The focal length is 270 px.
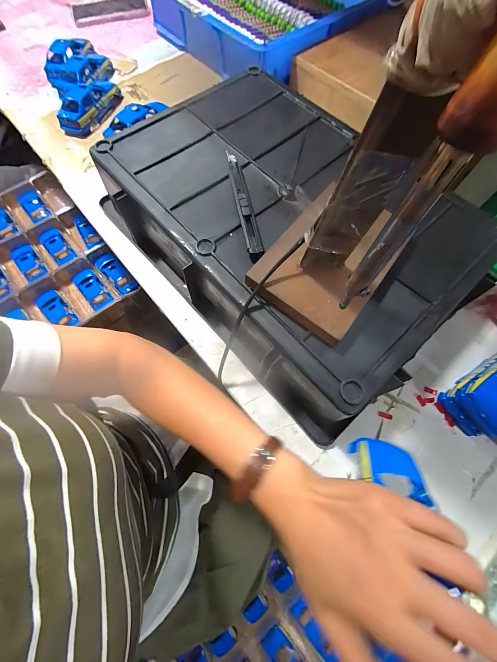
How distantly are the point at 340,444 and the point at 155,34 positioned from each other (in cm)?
87.8

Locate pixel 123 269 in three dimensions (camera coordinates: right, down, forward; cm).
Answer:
(-28.7, -14.3, 60.4)

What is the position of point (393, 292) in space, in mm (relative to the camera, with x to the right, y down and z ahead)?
(141, -39, 260)

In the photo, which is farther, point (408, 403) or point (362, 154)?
point (408, 403)

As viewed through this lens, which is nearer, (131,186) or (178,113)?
(131,186)

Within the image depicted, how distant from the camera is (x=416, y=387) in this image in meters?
0.31

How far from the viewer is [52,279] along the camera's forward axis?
581mm

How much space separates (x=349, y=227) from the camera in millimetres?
207

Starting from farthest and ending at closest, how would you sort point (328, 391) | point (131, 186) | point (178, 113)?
1. point (178, 113)
2. point (131, 186)
3. point (328, 391)

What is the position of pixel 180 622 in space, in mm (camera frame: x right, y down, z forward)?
(-90, 381, 352)

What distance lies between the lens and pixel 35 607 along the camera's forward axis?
0.15 m

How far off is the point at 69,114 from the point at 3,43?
1.257 ft

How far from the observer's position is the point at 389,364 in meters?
0.23

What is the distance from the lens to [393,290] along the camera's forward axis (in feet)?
0.86

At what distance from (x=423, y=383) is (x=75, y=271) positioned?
2.306ft

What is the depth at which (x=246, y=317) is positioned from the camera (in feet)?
0.82

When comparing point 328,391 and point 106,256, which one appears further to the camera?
point 106,256

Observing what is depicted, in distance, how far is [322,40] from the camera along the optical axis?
0.47m

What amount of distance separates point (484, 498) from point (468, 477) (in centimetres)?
2.2

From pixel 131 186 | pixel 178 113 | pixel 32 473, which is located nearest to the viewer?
pixel 32 473

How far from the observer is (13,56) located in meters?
0.56

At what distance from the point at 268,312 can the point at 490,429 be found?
0.816 ft

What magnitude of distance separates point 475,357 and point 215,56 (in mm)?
705
